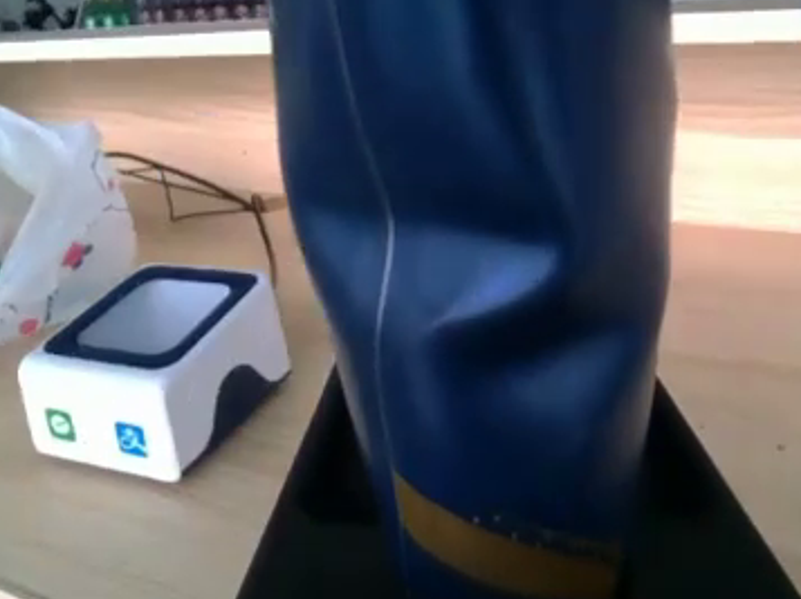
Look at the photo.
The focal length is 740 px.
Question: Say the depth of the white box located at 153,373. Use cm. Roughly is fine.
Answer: 37

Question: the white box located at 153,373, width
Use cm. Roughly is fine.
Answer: 15

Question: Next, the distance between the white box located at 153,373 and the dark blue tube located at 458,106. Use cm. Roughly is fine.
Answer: 35

